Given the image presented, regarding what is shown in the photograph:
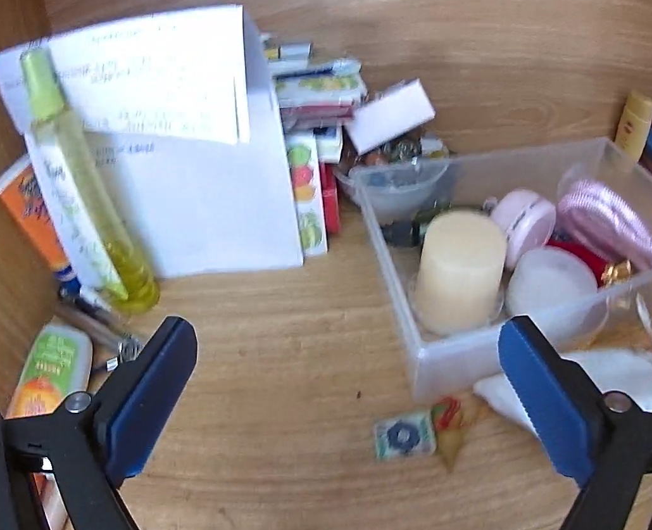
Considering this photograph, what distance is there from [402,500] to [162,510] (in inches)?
5.52

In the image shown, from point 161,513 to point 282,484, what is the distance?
0.259ft

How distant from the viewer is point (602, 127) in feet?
1.224

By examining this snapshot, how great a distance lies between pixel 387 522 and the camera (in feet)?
0.586

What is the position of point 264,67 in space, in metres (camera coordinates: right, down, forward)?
(-0.036, -0.109, 0.195)

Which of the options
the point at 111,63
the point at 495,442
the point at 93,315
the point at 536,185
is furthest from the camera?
the point at 536,185

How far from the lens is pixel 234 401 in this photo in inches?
9.49

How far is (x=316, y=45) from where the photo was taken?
31.1 centimetres

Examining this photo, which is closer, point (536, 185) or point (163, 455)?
point (163, 455)

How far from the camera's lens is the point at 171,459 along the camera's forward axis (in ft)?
0.695

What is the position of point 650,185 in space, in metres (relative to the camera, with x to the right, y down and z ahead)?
(0.274, -0.057, 0.239)

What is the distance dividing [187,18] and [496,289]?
0.766 ft

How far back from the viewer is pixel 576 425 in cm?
6.3

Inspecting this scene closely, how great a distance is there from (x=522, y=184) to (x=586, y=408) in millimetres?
289

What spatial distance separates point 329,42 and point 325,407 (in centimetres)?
29.9

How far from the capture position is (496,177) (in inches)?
11.75

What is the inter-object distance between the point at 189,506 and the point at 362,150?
28.8 cm

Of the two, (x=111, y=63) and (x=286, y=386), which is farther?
(x=286, y=386)

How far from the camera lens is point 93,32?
0.514ft

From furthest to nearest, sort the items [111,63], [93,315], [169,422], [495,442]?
1. [93,315]
2. [169,422]
3. [495,442]
4. [111,63]

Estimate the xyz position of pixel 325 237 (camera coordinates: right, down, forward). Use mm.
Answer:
(0, -23, 318)

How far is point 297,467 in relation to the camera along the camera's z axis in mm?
207

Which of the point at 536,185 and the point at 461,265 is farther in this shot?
the point at 536,185
